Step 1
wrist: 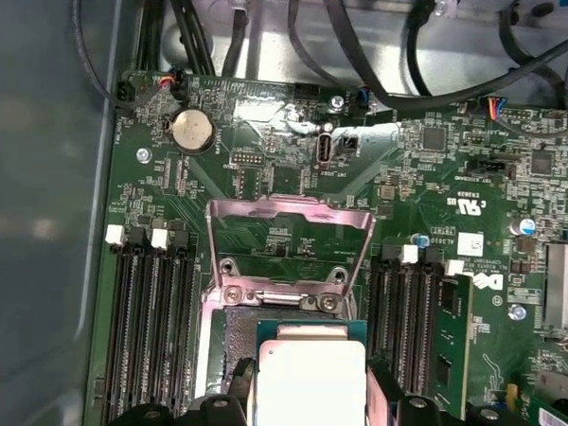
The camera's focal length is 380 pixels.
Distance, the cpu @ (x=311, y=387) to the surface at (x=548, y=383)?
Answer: Approximately 0.105 m.
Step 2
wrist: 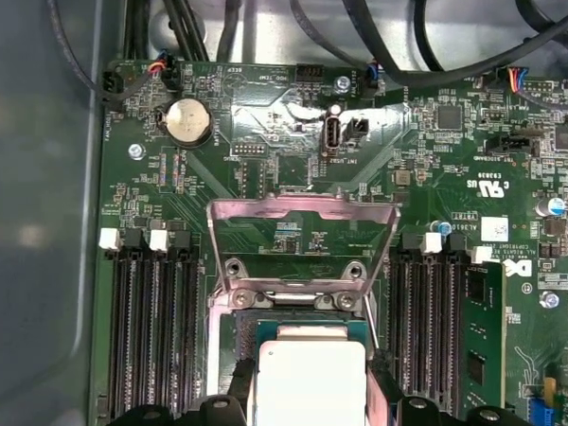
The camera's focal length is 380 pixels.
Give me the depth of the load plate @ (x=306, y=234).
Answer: Approximately 0.174 m.
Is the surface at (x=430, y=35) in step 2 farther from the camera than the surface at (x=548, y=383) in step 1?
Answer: Yes.
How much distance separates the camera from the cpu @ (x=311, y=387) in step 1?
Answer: Approximately 0.147 m.
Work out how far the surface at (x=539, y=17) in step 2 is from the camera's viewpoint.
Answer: Approximately 0.169 m.
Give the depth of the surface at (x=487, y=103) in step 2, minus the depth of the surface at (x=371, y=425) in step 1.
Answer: 0.046 m.
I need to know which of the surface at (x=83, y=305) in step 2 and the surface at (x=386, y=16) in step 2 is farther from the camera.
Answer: The surface at (x=386, y=16) in step 2.
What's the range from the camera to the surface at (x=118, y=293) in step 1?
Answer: Approximately 0.182 m.
